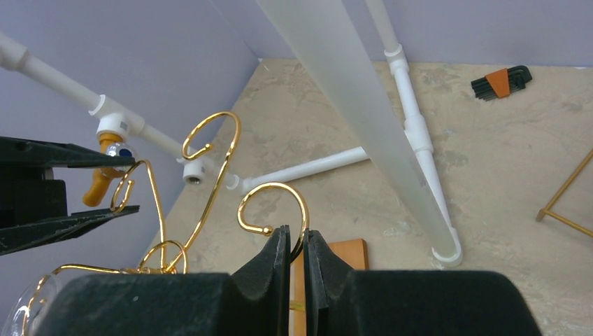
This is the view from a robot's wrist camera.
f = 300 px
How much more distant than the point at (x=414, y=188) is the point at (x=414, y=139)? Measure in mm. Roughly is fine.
266 mm

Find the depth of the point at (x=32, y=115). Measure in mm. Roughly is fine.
549 mm

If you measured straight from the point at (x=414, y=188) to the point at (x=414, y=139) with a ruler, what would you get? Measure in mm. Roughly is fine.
290 mm

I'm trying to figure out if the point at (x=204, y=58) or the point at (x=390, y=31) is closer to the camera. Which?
the point at (x=390, y=31)

